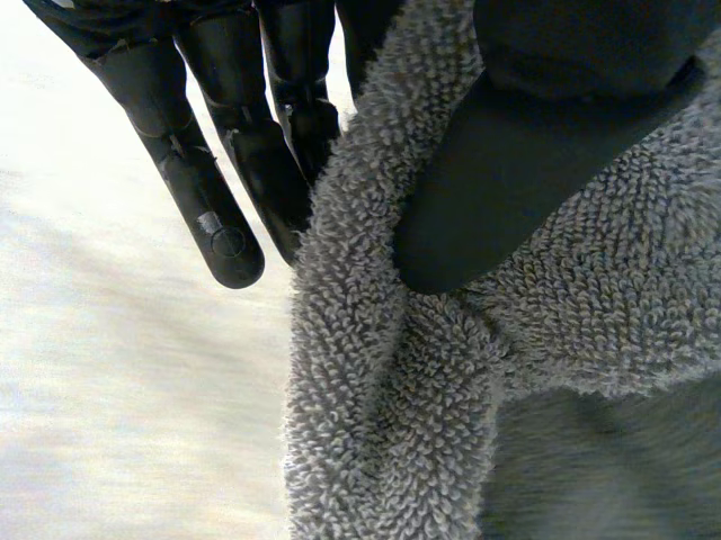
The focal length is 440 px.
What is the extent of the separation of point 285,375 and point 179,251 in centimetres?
21.6

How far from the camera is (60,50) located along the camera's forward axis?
644 millimetres

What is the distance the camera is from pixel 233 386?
1.775ft

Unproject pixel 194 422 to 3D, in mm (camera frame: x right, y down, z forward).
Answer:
(-194, 173, 511)

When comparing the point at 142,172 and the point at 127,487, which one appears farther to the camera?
the point at 142,172

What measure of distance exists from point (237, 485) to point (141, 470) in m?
0.104

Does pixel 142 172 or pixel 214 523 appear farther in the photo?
pixel 142 172

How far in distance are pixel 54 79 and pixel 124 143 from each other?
0.455ft

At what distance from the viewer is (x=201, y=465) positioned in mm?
497

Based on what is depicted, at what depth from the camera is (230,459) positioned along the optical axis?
0.509 metres

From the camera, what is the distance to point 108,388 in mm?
497

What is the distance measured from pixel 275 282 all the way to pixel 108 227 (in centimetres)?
22.4

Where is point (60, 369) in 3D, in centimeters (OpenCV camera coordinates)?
(-33.7, 10.7, 49.0)

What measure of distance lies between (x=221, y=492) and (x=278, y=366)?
156 millimetres

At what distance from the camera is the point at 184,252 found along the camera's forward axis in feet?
1.921

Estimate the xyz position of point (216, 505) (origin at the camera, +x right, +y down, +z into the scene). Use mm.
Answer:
(-160, 258, 486)

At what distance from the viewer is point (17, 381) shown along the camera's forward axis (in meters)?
0.472

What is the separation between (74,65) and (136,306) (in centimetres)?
38.4

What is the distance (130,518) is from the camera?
0.458 meters

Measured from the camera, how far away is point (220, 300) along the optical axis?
1.891ft
